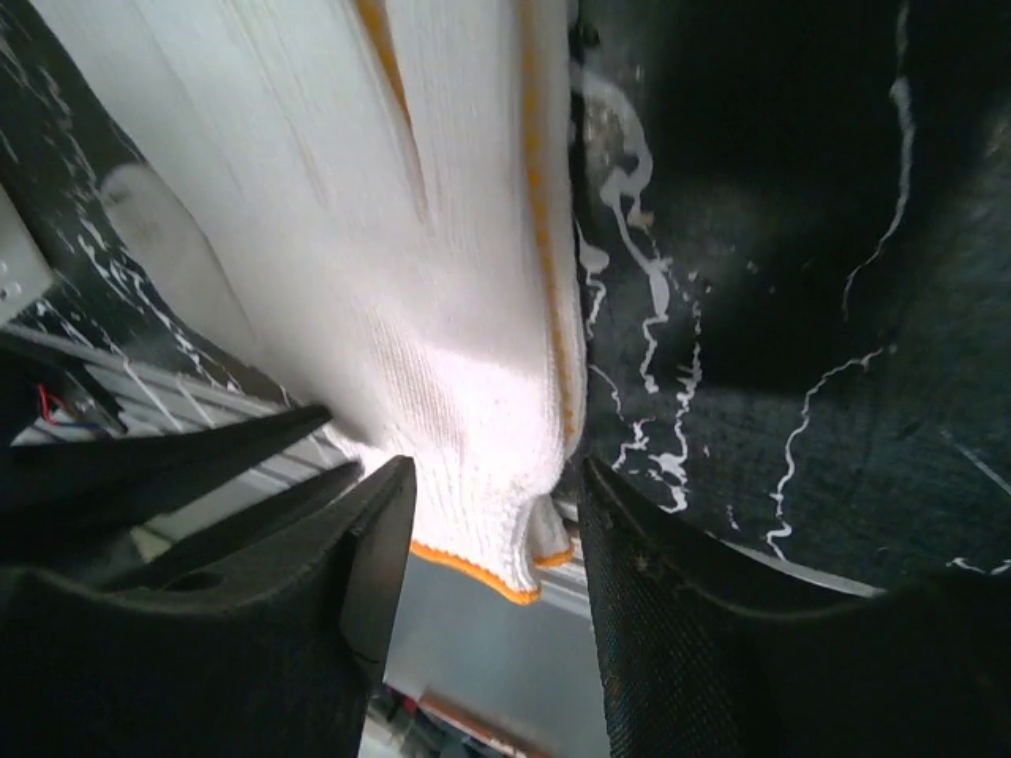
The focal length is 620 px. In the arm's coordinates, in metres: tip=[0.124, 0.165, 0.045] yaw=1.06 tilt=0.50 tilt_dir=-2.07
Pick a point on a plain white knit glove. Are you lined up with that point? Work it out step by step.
Plain white knit glove: pixel (364, 236)
Spot straight below the gripper: (535, 408)
Gap right in the picture ≈ -0.045 m
Gap up in the picture ≈ 0.039 m
Picture right, in the arm's axes = (cos(yaw), sin(yaw)) = (cos(1.06), sin(1.06)) = (0.489, 0.872)
Picture up, in the arm's axes = (-sin(yaw), cos(yaw)) = (-0.872, 0.489)
Move = gap right · picture right + gap up · picture up = -0.045 · (0.489, 0.872) + 0.039 · (-0.872, 0.489) = (-0.056, -0.020) m
Goal = tip + move = (0.124, 0.165) + (-0.056, -0.020) = (0.068, 0.145) m
Distance to move = √((-0.056)² + (-0.020)²) = 0.059 m
Lined up (within 0.02 m)? 0.059 ≥ 0.02, so no
